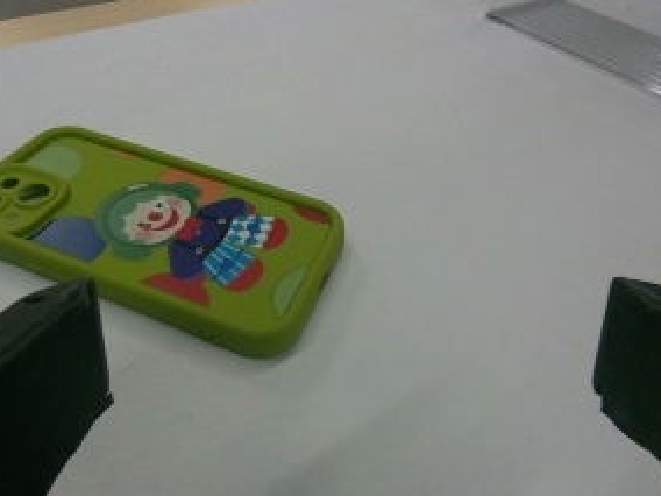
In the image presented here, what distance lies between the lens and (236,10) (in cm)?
38.3

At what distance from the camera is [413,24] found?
398 mm

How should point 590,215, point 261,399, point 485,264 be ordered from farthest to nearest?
point 590,215
point 485,264
point 261,399

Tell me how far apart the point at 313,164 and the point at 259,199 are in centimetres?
5.1

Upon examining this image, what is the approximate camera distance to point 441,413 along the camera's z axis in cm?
16.9

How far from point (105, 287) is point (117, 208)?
3.9 centimetres

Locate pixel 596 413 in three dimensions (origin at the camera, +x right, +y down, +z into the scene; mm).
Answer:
(92, 57, 176)

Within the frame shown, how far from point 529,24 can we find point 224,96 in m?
0.269

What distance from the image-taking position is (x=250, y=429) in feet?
0.512

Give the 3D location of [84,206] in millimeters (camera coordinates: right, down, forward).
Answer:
(-101, -17, 202)

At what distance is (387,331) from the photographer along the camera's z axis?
190mm

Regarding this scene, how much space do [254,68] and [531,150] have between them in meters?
0.175

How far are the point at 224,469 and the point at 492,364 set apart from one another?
0.332ft

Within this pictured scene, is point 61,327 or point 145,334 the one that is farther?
point 145,334

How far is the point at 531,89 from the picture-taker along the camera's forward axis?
34.4 cm

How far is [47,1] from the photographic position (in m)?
1.618

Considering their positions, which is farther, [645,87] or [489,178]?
[645,87]

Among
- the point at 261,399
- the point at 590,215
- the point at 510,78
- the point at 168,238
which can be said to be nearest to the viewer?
the point at 261,399

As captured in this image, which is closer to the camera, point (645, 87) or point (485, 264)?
point (485, 264)

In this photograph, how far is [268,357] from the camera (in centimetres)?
17.5

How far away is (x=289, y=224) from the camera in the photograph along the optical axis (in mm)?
207

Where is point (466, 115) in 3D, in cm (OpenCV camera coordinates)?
(8.2, -8.0, 31.0)

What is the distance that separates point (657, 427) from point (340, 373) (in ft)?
0.359
